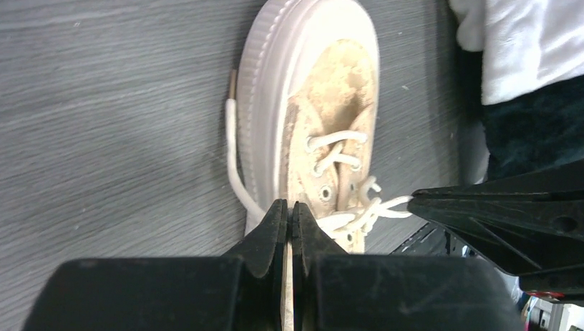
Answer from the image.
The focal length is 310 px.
Operator: Which of these is closer to the viewer: point [429, 110] or point [346, 32]?
Robot: Point [346, 32]
Operator: what is distance of point [11, 112] to the camera
A rough figure will do.
Robot: 132 mm
Operator: is point [33, 43] behind point [562, 147] depth-wise
True or false?
Robot: False
Operator: How far back from the lens is point [492, 151]? A rough figure will do.
Robot: 327 mm
Operator: How far off is point [513, 124] from whoever took this picture? A rough figure will do.
Robot: 306 mm
